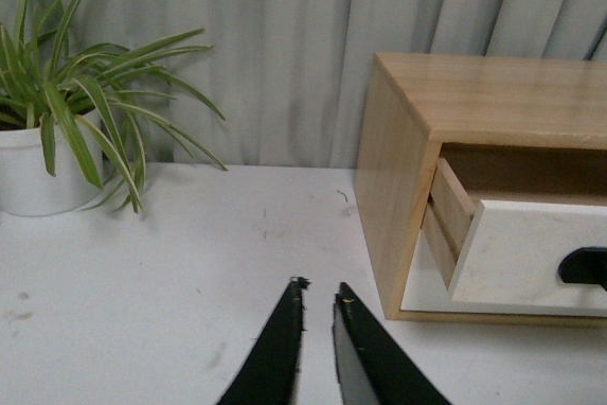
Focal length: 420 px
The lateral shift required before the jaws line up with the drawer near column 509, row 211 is 13.0 cm to the right.
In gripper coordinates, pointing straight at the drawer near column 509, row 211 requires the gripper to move down.
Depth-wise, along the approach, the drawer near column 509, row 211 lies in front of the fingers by 13.1 cm.
